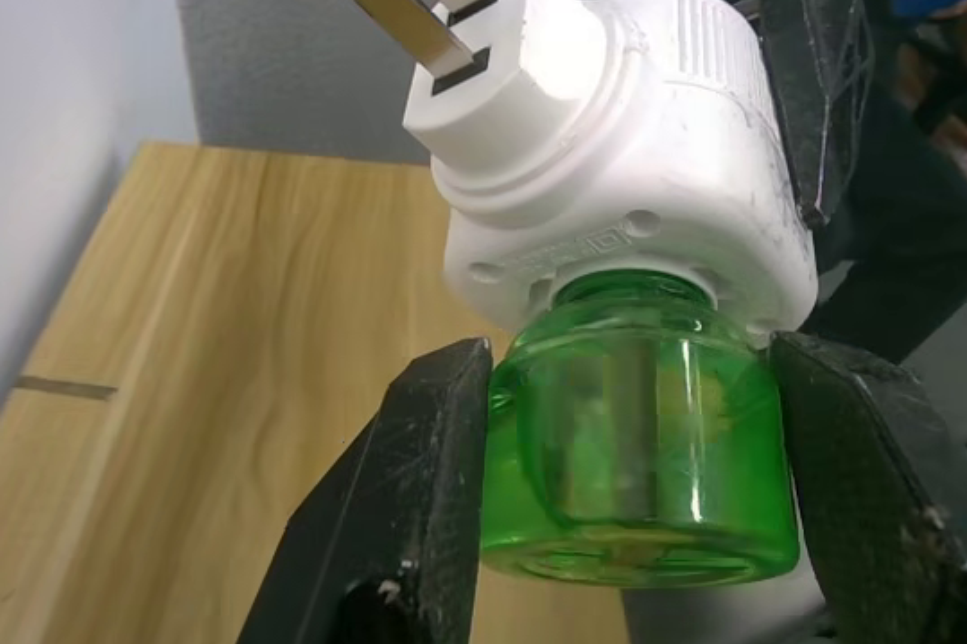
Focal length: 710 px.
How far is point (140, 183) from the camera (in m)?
0.490
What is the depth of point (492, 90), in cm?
8.6
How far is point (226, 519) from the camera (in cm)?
33.8
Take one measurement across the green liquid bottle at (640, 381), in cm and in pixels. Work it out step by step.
True span ≈ 4.6 cm
Opposite edges: (640, 269), (640, 587)
Span in the image = 587 - 269 = 318 px
